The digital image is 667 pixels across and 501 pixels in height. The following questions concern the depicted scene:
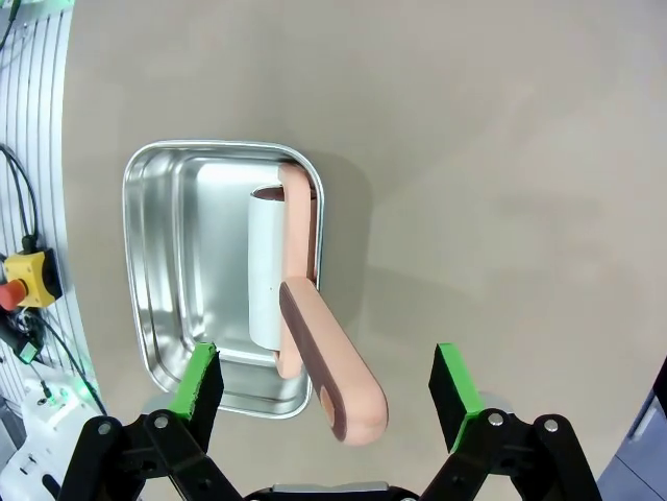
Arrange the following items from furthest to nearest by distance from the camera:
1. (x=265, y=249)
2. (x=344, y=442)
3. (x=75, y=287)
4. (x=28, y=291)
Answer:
1. (x=28, y=291)
2. (x=75, y=287)
3. (x=265, y=249)
4. (x=344, y=442)

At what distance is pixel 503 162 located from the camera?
236 millimetres

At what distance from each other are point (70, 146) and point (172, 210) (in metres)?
0.125

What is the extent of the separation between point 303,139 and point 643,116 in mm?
266

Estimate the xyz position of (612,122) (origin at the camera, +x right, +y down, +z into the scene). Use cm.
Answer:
(20.6, -10.0, 21.5)

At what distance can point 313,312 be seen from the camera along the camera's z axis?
0.565 feet

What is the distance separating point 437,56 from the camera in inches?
8.65

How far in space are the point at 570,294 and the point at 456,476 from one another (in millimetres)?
244

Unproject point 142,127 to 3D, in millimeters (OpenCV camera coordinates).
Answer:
(-148, -99, 252)

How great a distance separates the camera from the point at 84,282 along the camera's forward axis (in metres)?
0.299

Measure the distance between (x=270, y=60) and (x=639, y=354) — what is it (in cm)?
40.3

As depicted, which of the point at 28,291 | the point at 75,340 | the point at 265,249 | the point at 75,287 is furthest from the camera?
the point at 75,340

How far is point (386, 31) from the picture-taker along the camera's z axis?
0.715ft

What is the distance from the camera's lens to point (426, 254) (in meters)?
0.261

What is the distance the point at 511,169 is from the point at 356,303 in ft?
0.482

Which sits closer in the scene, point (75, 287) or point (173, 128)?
point (173, 128)

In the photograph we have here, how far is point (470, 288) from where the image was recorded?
0.265 metres

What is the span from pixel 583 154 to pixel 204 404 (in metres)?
0.278

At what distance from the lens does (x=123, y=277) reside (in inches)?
11.52

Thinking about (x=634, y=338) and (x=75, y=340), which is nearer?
(x=634, y=338)

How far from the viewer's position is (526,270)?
25.7 cm

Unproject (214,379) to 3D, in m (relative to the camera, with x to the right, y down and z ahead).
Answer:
(-0.044, 0.044, 0.127)

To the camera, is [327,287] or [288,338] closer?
[288,338]
